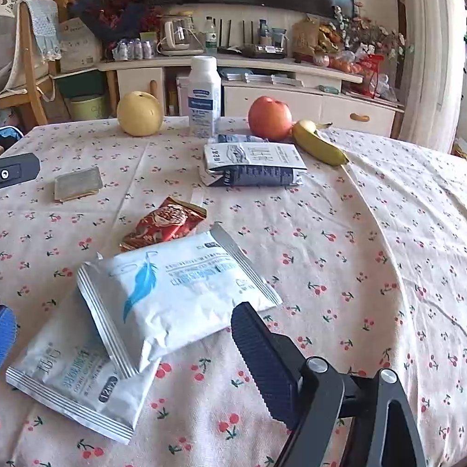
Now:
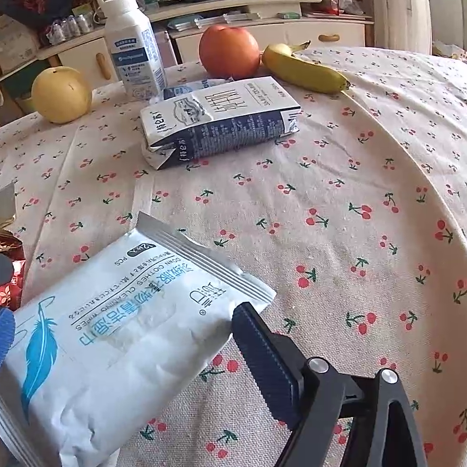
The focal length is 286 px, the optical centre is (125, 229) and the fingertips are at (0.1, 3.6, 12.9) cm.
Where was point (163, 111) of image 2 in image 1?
[220, 150]
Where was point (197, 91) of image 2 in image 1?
[243, 143]
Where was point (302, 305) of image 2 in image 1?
[283, 273]
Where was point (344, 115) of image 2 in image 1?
[337, 182]
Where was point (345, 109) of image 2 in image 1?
[339, 178]
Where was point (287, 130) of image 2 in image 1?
[294, 182]
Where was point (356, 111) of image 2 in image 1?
[346, 180]
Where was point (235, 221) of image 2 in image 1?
[252, 224]
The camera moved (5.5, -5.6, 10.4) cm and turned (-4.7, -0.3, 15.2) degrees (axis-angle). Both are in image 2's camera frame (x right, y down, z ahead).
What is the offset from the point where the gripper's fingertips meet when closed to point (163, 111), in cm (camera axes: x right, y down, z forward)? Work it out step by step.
Same point in image 1: (220, 150)
Lens distortion: too large to triangulate
Depth ≈ 22.3 cm
Right of the camera ≈ 3.1 cm
Down from the camera ≈ -9.9 cm
From the fingertips = (right, down, depth) - fingertips = (3.1, -9.9, 22.3) - (0.1, 3.6, 12.9) = (3.0, -13.5, 9.4) cm
Is that point where the fingertips would close? no
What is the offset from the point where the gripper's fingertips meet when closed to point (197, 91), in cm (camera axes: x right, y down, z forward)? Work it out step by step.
Same point in image 1: (243, 143)
Lens distortion: too large to triangulate
Depth ≈ 22.1 cm
Right of the camera ≈ 6.2 cm
Down from the camera ≈ -11.9 cm
From the fingertips = (right, down, depth) - fingertips = (6.2, -11.9, 22.1) - (0.1, 3.6, 12.9) = (6.1, -15.5, 9.2) cm
Is that point where the fingertips would close? no
